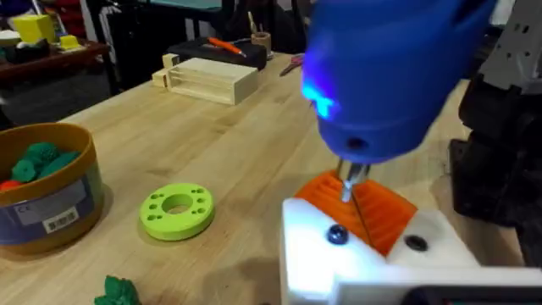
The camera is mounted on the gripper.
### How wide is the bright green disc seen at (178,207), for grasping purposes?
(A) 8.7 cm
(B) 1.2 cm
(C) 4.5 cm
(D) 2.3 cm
(A) 8.7 cm

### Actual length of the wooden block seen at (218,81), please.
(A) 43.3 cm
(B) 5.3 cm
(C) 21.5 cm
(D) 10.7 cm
(C) 21.5 cm

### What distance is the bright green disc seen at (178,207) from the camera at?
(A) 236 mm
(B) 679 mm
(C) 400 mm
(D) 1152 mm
(C) 400 mm

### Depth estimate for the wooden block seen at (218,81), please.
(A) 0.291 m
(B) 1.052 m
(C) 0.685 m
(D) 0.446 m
(C) 0.685 m

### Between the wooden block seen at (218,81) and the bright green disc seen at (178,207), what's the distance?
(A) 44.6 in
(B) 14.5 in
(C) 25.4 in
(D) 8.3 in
(B) 14.5 in

